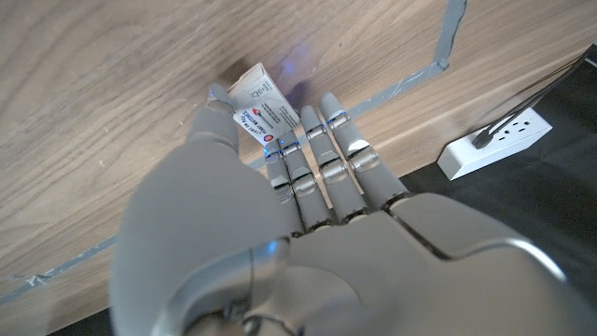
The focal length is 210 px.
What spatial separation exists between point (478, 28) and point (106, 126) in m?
0.33

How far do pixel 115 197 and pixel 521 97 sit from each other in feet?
1.88

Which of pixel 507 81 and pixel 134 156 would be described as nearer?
pixel 134 156

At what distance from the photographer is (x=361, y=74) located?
19.5cm

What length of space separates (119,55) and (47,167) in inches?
5.17

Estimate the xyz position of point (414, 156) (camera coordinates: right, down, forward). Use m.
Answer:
(0.222, -0.029, 0.381)

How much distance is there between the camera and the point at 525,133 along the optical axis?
1.101 ft

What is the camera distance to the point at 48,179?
0.624 feet

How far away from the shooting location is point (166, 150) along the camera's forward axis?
0.663 feet

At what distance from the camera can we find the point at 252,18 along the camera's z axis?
5.25 inches

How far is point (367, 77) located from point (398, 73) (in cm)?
3.5

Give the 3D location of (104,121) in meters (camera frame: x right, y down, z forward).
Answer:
(-0.147, -0.037, 0.161)

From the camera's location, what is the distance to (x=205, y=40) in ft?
0.45

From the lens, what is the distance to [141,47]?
12.9cm

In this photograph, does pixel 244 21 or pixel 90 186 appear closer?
pixel 244 21

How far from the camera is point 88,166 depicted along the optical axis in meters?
0.19

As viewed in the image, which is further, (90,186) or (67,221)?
(67,221)

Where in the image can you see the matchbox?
(258, 105)
